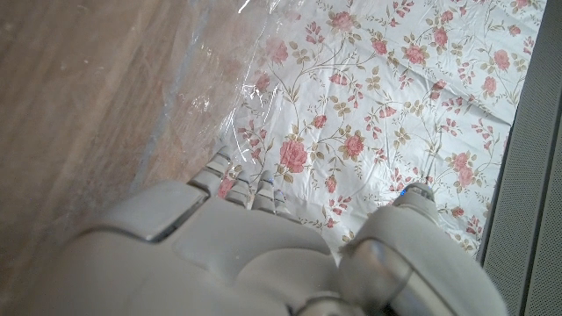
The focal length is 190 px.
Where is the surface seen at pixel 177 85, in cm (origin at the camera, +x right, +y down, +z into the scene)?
(-12.4, -8.5, 22.7)

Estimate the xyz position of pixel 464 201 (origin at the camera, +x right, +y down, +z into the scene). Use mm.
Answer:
(565, 107, 614)

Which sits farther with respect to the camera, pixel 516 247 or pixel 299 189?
pixel 516 247

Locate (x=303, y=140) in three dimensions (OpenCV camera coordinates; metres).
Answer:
(0.053, -0.062, 0.549)

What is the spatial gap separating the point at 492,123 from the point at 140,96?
0.93 meters

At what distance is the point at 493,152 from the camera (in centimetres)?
62.8

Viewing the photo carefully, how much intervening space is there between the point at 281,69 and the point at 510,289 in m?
1.51

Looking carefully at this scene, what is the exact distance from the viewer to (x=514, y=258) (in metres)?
1.02

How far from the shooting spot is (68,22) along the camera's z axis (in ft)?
0.34

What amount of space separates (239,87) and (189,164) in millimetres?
223

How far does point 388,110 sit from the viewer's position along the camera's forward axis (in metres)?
0.59

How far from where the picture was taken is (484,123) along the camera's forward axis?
63.4 cm

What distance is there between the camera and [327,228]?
0.54m

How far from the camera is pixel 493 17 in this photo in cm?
62.8

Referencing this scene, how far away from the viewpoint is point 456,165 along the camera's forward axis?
2.000ft

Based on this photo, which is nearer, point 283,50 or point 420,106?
point 283,50

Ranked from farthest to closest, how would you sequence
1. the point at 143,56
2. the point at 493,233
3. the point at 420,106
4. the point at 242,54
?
the point at 493,233, the point at 420,106, the point at 242,54, the point at 143,56

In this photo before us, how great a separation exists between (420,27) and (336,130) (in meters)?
0.40

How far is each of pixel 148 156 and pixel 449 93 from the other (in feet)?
2.63

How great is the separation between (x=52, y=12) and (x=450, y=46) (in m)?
0.86

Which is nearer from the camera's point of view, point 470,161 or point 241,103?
point 241,103

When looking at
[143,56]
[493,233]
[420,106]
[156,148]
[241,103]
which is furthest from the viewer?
[493,233]

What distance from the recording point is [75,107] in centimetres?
12.3
